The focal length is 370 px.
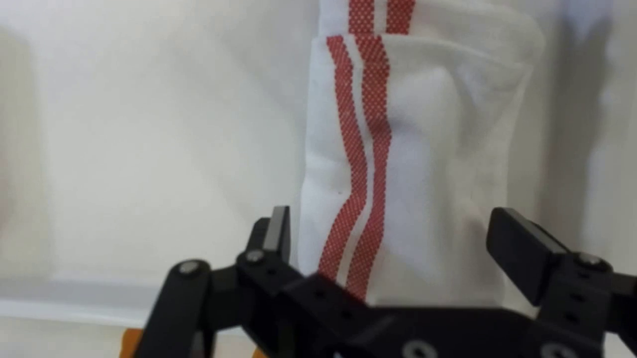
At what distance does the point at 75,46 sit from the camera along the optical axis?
212mm

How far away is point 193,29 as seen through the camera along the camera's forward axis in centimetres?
20.0

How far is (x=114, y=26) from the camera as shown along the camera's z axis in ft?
0.677

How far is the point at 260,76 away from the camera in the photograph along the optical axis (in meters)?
0.201

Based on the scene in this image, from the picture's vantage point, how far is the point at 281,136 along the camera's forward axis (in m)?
0.206

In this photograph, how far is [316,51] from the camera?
167mm

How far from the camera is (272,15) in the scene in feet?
0.634

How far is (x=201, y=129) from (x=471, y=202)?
0.151m

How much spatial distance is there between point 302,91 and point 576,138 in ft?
0.456

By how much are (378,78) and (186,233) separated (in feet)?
0.496

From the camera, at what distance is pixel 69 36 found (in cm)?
21.1

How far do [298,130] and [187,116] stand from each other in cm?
6.6

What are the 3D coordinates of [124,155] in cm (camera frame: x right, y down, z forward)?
(-11.8, -1.5, 22.2)

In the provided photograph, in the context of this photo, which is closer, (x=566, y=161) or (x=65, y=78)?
(x=566, y=161)

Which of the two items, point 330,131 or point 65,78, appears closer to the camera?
point 330,131

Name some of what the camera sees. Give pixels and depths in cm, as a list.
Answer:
- towel [427, 164]: 15.7 cm

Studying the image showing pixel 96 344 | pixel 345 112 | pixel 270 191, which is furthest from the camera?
pixel 96 344

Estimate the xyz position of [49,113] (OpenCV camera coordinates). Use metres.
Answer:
(-0.165, -0.041, 0.224)
